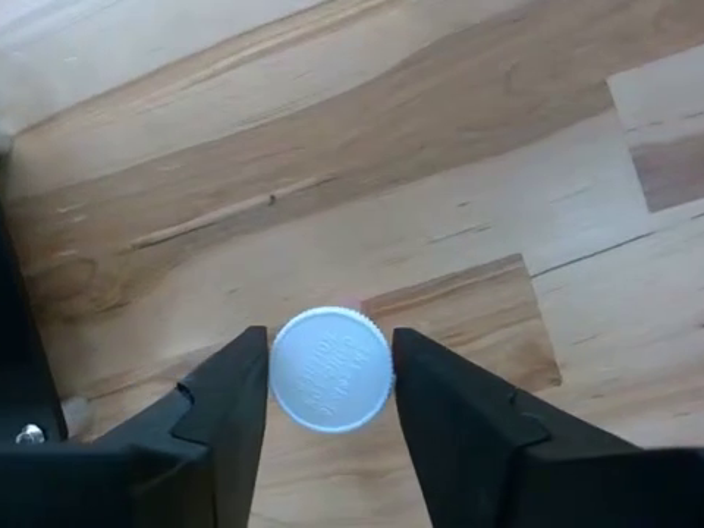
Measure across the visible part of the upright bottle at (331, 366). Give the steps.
Actual size ≈ 2.7 cm
Edge pixels: (331, 307), (331, 433)
Size in pixels = 433 - 307 = 126 px
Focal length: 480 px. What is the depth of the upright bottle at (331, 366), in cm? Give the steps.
Depth = focal length * actual size / size in pixels = 480 * 2.7 / 126 = 10.3 cm
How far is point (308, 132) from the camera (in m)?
0.16
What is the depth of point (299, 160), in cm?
15.7
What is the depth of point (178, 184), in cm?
16.3
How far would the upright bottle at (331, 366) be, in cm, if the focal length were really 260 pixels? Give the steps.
Depth = focal length * actual size / size in pixels = 260 * 2.7 / 126 = 5.6 cm
